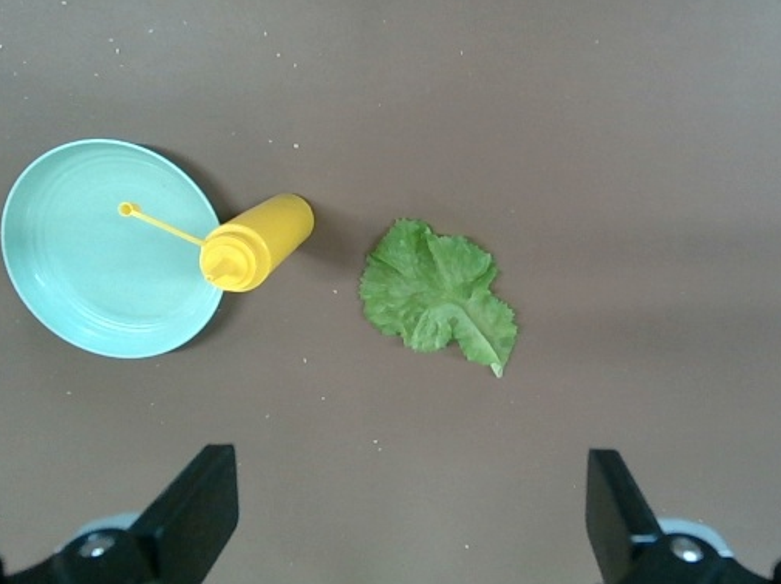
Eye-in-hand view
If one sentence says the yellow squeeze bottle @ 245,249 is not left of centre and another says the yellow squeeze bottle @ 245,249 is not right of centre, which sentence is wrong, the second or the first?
The first
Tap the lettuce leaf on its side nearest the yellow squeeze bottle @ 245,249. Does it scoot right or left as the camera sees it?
Right
